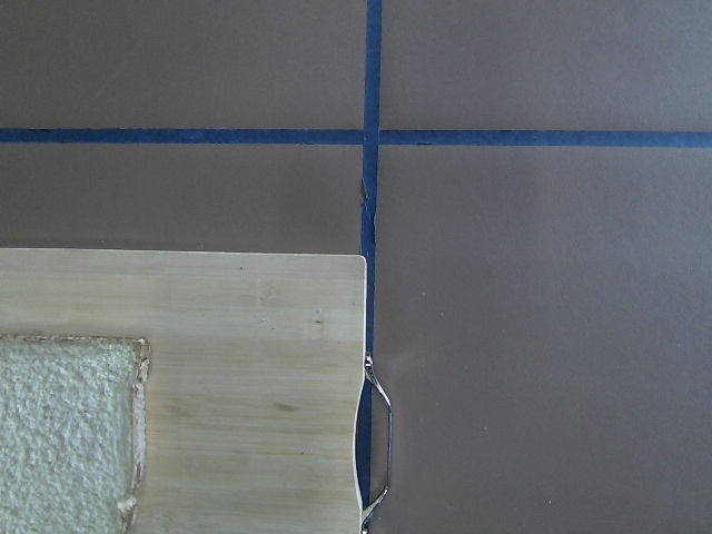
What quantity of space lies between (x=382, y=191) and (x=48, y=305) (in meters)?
0.236

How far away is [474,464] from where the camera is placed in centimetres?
34.0

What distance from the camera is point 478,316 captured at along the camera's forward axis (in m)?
0.343

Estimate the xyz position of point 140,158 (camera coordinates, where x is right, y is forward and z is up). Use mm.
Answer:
(-151, 358, 74)

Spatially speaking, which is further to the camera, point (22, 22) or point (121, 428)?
point (22, 22)

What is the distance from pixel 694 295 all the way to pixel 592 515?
0.159 m

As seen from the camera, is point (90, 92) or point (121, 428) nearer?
point (121, 428)

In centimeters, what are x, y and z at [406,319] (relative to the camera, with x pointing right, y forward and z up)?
(3.3, 34.5, -3.7)

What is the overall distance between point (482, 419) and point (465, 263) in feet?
0.343

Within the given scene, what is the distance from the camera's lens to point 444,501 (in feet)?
1.115

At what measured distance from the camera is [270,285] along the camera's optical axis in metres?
0.337

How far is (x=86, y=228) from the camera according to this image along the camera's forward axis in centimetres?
35.8

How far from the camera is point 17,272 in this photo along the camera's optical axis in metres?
0.346

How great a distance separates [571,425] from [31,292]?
0.370 m

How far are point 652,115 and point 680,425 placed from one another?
0.675 ft

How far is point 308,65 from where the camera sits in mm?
355

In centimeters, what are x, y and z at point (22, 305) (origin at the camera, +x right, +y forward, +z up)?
(-22.4, 34.4, -2.7)

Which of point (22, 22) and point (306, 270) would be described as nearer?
point (306, 270)

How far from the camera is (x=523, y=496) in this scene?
1.109ft

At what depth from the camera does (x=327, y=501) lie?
333 mm

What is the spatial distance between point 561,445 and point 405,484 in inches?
4.16
